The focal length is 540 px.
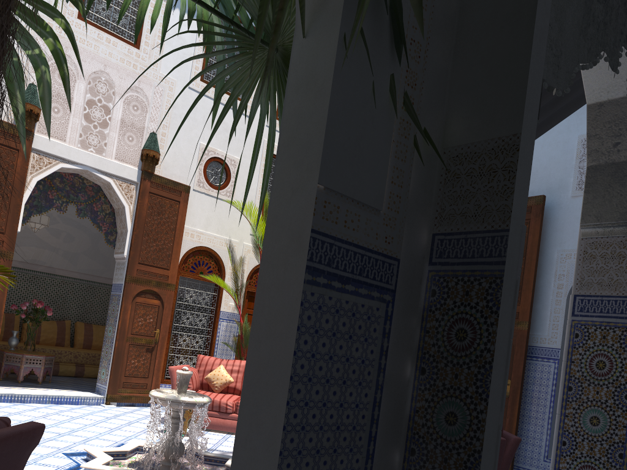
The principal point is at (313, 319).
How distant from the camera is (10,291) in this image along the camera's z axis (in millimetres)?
7031

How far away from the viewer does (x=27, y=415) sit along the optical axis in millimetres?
4561

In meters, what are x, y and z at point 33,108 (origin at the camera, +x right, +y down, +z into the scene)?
(-2.55, -1.93, 4.90)

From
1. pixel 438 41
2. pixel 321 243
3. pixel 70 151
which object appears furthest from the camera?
pixel 70 151

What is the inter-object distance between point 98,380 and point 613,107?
5.30 m

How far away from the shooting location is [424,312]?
1.56 meters

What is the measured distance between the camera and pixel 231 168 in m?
6.53

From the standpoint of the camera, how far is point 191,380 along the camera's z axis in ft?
16.6

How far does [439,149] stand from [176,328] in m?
7.59

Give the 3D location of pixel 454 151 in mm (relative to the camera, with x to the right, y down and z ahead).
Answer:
(410, -491, 1565)

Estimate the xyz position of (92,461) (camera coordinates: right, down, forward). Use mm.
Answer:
(-1331, 857, 3233)

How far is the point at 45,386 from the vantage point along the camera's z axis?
5.83 m

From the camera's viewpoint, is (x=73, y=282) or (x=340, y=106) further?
(x=73, y=282)

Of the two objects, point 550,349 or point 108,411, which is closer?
point 550,349

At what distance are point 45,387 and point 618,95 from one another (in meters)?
5.72

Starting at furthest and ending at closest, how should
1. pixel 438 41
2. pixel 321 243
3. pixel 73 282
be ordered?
pixel 73 282, pixel 438 41, pixel 321 243

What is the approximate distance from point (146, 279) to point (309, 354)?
490 cm

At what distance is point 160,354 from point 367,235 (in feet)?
16.3

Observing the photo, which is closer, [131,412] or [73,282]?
[131,412]

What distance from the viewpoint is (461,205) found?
1522mm

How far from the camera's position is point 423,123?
1.54 m

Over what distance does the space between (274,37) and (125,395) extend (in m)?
5.37

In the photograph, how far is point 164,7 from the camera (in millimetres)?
5820
